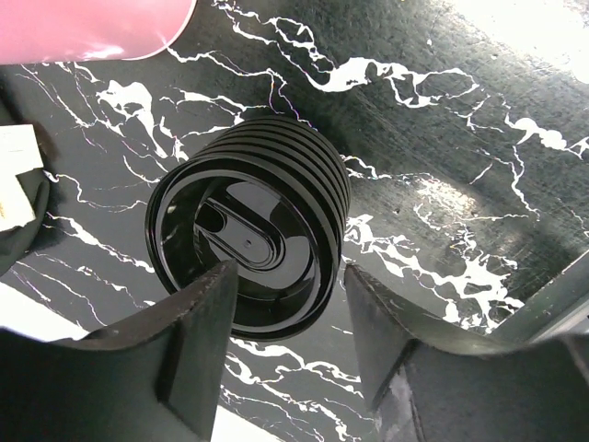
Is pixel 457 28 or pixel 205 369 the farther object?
pixel 457 28

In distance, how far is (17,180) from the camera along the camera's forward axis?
0.865ft

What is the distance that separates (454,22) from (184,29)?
0.15 metres

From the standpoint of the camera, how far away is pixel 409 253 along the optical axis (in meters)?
0.24

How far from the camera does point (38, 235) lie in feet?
1.00

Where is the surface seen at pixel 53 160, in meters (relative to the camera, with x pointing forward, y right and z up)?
(0.266, -0.182, 0.048)

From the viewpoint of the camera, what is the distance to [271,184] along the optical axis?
13.8 centimetres

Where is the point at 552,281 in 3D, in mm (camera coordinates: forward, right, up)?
(224, 162, -36)

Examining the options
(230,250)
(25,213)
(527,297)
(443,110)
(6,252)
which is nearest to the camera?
(230,250)

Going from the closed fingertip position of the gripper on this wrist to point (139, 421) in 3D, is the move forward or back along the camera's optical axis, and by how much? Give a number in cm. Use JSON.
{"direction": "back", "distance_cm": 8.8}

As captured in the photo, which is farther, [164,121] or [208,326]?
[164,121]

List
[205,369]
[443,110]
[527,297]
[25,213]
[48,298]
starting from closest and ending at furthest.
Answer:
[205,369] < [443,110] < [527,297] < [25,213] < [48,298]

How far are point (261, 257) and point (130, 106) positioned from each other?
14.6 cm

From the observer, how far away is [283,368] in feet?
1.02

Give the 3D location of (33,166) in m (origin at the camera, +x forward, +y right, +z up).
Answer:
(0.259, -0.191, 0.042)

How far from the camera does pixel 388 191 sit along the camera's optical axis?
0.726 ft

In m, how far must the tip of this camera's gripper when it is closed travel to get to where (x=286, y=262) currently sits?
0.02

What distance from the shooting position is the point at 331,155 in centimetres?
19.0

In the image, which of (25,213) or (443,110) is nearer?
(443,110)

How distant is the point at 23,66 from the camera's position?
0.24 metres

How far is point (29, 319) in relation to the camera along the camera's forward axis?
362 mm

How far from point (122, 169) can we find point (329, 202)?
0.18 m

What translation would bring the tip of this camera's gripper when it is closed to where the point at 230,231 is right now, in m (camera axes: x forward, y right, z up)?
(0.019, -0.029, 0.016)

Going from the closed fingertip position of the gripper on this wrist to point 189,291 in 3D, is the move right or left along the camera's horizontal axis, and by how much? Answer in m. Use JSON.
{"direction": "left", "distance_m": 0.030}

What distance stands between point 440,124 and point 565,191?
80 mm

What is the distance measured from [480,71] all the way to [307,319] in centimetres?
15.3

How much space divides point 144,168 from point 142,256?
3.05 inches
